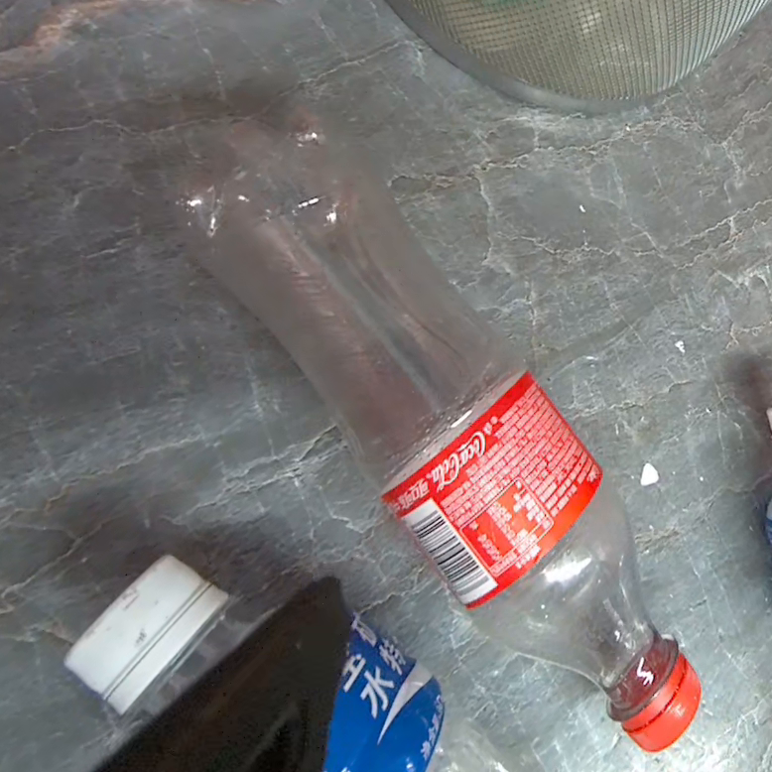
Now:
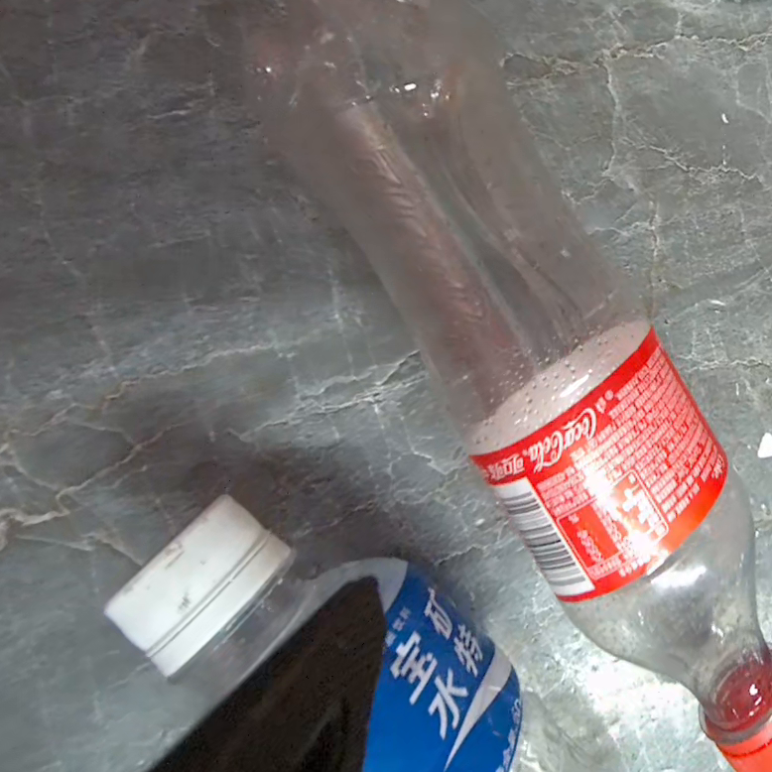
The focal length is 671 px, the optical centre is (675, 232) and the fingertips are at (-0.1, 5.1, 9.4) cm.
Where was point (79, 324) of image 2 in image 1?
[22, 439]
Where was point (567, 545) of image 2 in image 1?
[470, 550]
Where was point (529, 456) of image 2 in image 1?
[432, 479]
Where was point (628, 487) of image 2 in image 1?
[516, 492]
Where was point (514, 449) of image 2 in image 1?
[419, 475]
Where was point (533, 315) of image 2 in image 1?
[436, 378]
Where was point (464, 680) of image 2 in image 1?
[390, 676]
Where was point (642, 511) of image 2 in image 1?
[530, 510]
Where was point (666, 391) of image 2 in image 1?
[542, 416]
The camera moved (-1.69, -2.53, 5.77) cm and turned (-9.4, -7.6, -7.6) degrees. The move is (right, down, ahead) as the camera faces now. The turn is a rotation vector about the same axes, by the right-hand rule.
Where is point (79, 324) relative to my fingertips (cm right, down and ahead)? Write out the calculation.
Match in image 1: (22, 439)
Lens distortion: small
Corrected for the turn = (22, 439) rotated by (9.4, 7.6, 7.6) degrees = (177, 238)
Disparity in x = 177 - 79 = 98 px
Pixels from centre = 177 - 675 = -498 px
Depth = (focal length * move right - pixels from centre * move ahead) / disparity = (671 * (-1.69) - (-498) * 5.77) / 98 = (-1133.99 - (-2873.46)) / 98 = 1739.47 / 98 = 17.7 cm
Right of the camera: about -15.8 cm
Down from the camera: about 2.3 cm
From the fingertips = (right, down, depth) - fingertips = (-15.8, 2.3, 17.7) - (-0.1, 5.1, 9.4) = (-15.7, -2.8, 8.3) cm
Would closing now pinch that exact spot? no
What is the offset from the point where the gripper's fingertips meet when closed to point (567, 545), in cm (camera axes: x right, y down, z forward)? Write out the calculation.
Match in image 1: (470, 550)
Lens distortion: small
Corrected for the turn = (470, 550) rotated by (9.4, 7.6, 7.6) degrees = (543, 395)
Disparity in y = 395 - 545 = -150 px
Pixels from centre = 395 - 232 = 163 px
Depth = (focal length * move down - pixels from centre * move ahead) / disparity = (671 * (-2.53) - 163 * 5.77) / (-150) = (-1697.63 - 940.51) / (-150) = -2638.14 / (-150) = 17.6 cm
Right of the camera: about -2.9 cm
Down from the camera: about 7.7 cm
From the fingertips = (right, down, depth) - fingertips = (-2.9, 7.7, 17.6) - (-0.1, 5.1, 9.4) = (-2.8, 2.6, 8.2) cm
Would closing now pinch that exact spot? no
